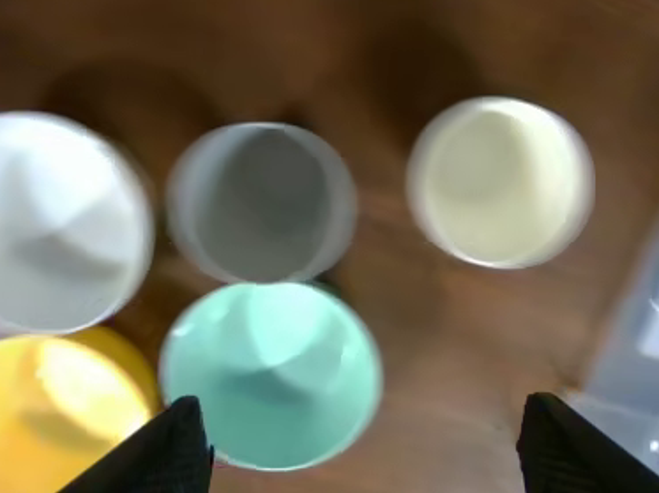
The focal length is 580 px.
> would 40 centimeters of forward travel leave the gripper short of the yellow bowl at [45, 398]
nope
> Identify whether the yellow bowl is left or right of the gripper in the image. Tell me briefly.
left
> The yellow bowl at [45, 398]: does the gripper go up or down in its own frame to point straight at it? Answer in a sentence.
It's down in the gripper's frame.
